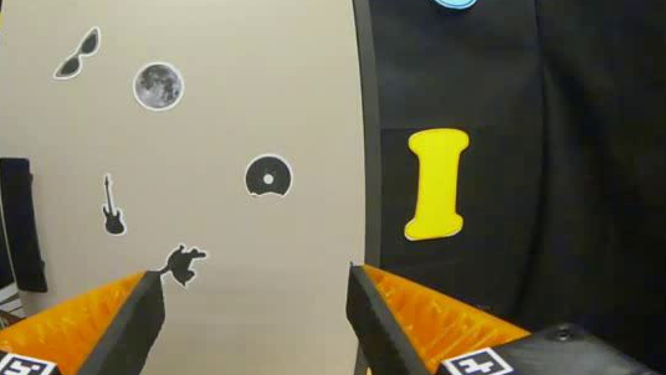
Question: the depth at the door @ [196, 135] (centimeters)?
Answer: 32.5

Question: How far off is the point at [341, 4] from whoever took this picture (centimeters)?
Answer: 34.0

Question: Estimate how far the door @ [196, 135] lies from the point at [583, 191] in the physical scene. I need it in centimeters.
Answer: 95.8

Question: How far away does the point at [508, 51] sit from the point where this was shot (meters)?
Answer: 0.939

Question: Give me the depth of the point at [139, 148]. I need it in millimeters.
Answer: 314

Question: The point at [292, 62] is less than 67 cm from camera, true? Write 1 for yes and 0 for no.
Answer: 1

